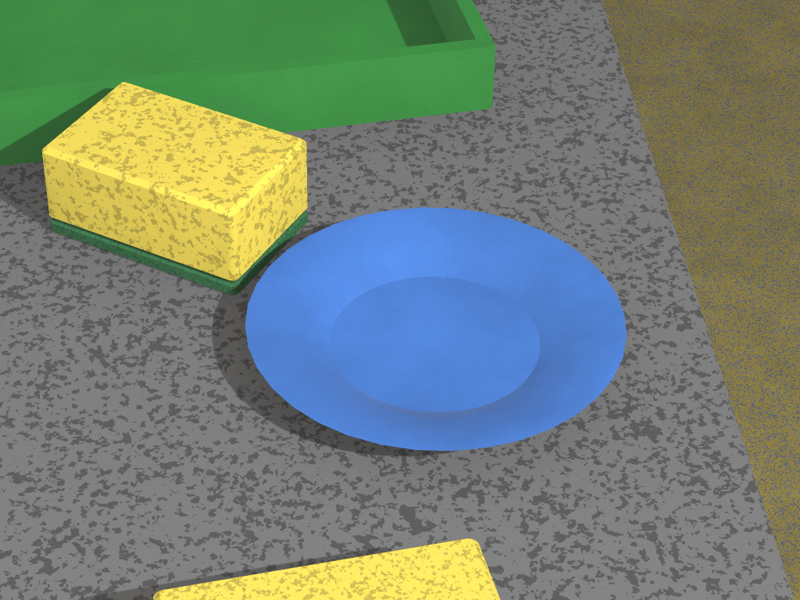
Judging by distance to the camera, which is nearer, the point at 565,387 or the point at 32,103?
the point at 565,387

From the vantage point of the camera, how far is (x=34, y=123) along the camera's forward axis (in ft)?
2.698

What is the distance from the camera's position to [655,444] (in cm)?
70.5

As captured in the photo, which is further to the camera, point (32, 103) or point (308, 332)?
point (32, 103)

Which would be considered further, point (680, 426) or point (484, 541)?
point (680, 426)

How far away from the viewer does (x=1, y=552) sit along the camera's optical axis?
2.164 ft

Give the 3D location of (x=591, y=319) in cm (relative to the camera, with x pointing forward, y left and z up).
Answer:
(74.0, -7.1, -0.7)

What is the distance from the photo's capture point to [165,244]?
0.767 meters

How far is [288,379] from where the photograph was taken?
71.0 centimetres

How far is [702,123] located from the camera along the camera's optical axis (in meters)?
2.363

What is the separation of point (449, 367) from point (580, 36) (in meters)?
0.248

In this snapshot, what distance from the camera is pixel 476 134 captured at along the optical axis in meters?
0.855

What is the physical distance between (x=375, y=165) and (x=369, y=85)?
0.037 meters

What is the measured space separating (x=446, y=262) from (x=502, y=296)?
2.7cm

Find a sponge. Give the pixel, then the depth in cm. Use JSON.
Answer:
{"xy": [177, 187], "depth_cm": 75.2}

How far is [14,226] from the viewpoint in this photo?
0.799 meters

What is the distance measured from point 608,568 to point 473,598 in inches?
2.76

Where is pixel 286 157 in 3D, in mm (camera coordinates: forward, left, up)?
(770, 44, 55)
